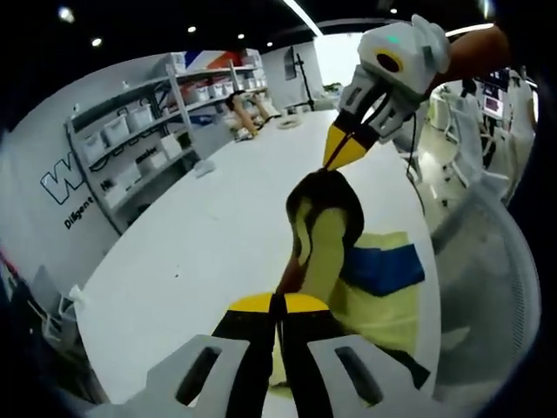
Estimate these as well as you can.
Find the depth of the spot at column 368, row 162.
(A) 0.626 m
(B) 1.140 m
A
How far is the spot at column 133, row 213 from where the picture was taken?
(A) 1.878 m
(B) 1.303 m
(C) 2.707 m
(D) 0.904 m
A
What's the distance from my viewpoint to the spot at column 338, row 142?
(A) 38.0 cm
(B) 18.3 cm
B
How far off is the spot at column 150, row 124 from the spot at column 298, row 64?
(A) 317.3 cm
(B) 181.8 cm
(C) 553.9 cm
B
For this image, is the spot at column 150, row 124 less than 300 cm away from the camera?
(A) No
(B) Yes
B
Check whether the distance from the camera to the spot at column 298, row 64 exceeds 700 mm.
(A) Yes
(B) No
A
